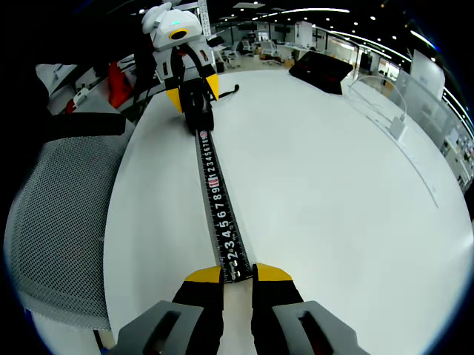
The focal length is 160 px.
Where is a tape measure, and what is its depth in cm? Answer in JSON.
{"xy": [226, 237], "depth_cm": 13.3}
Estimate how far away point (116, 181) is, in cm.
20.5
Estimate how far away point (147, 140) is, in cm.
26.2
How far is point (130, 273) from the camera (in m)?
0.12
